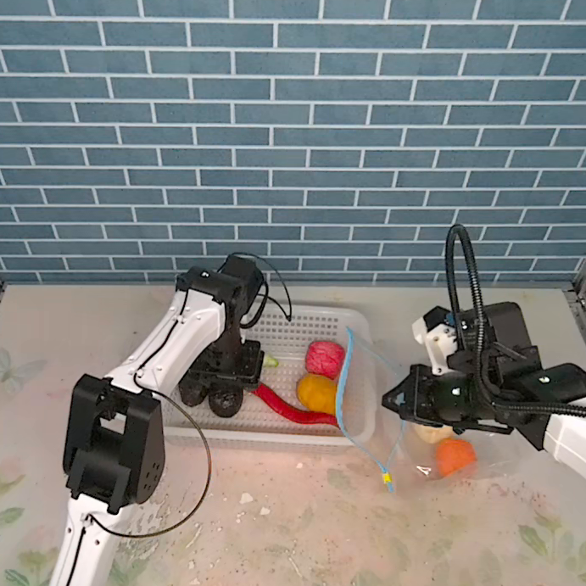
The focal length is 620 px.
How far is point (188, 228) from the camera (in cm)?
116.5
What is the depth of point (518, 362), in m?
0.649
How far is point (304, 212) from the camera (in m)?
1.138
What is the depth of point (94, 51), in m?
0.910
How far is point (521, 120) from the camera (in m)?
1.001
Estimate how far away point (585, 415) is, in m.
0.562
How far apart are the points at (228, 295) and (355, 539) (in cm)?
41.3
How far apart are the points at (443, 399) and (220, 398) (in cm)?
39.2
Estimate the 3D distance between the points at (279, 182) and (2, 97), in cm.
45.7
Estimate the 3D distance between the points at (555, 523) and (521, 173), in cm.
58.1
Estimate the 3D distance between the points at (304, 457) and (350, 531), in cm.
13.7
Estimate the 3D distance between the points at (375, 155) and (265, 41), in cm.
26.4
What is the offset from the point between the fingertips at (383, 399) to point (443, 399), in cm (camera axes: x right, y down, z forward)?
4.7, -1.1, -11.4
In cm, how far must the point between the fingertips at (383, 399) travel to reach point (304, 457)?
21.2
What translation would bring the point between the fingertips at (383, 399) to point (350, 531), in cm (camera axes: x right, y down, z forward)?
-3.4, 20.1, 7.9
